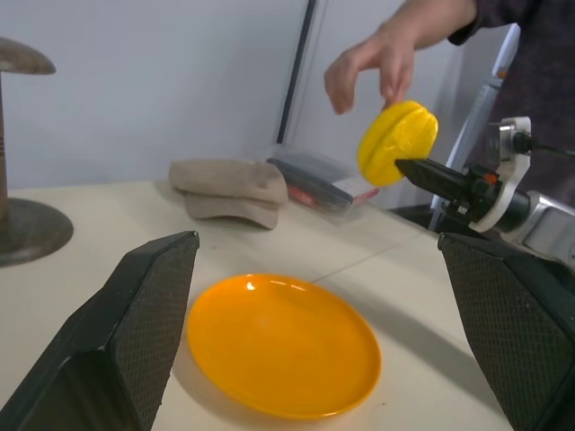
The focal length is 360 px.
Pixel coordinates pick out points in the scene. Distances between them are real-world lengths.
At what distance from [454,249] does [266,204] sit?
0.523 m

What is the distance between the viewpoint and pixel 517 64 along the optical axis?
74.8 centimetres

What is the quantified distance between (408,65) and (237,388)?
38.9cm

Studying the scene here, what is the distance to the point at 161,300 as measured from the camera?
7.5 centimetres

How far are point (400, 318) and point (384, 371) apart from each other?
0.108 metres

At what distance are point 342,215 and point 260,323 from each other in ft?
1.219

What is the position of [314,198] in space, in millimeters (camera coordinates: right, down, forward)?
(56, -37, 731)

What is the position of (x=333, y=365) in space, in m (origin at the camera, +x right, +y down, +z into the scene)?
(0.045, 0.144, 0.343)

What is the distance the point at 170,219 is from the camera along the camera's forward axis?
1.794ft

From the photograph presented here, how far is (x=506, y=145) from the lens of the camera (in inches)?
13.74

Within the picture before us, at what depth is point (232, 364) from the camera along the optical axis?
1.027 feet

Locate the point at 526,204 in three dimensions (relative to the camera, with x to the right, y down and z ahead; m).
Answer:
(0.245, -0.013, 0.360)

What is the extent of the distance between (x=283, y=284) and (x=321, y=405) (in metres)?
0.164

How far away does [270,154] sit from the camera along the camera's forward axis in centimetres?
79.9

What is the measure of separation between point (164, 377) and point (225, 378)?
240mm

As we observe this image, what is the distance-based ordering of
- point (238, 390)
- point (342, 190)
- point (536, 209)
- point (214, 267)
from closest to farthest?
point (238, 390) < point (536, 209) < point (214, 267) < point (342, 190)

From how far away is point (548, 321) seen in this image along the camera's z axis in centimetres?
6.1

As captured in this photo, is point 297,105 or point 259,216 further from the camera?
point 297,105

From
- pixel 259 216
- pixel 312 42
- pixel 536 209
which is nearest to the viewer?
pixel 536 209

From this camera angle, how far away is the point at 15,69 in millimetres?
345

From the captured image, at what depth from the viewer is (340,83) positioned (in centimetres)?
39.4

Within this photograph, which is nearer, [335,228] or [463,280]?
[463,280]

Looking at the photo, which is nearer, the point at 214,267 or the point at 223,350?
the point at 223,350
